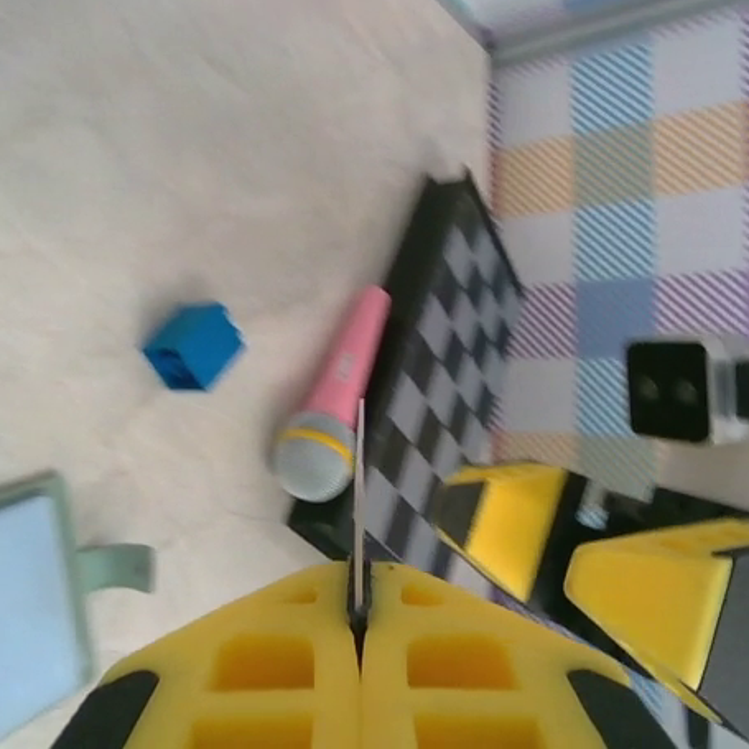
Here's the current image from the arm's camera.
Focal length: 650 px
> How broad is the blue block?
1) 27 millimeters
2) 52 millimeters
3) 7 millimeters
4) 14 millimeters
2)
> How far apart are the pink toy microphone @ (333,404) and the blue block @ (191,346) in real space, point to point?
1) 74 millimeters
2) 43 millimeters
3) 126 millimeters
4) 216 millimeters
3)
